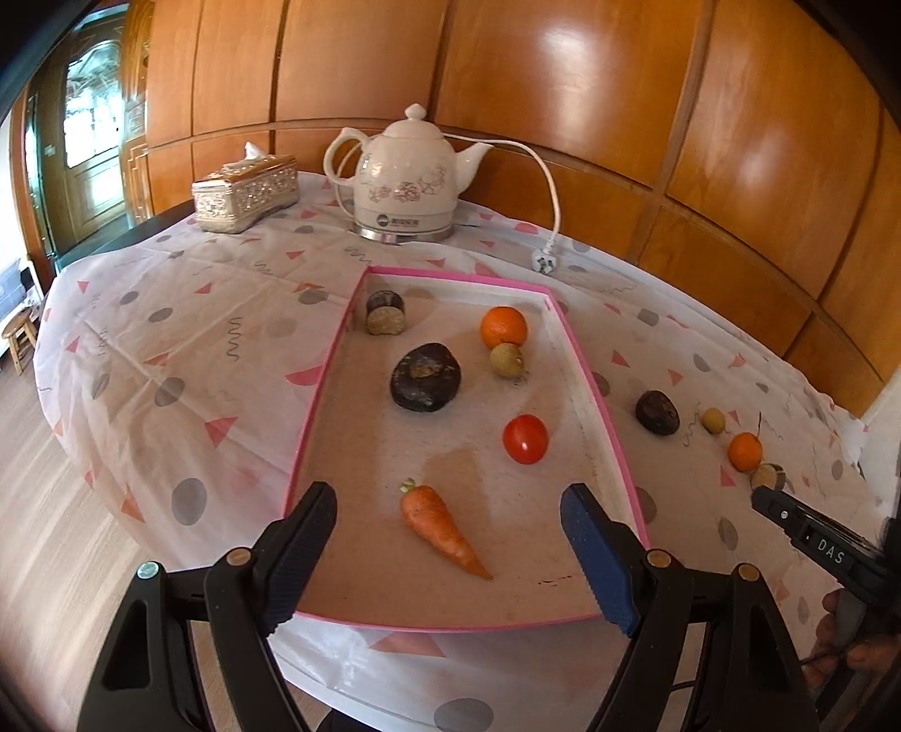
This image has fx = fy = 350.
Comparing closeness to the camera, which of these claims is accurate: the kettle is nearer or the carrot is nearer? the carrot is nearer
Trimming the image upward from its lower edge, which of the carrot or the cut fruit at (384,313) is the last to be trimmed off? the cut fruit
